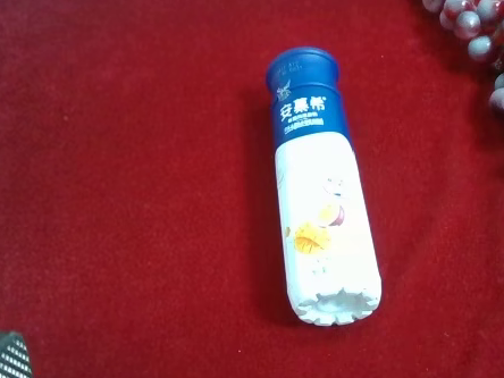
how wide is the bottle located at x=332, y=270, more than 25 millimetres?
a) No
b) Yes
b
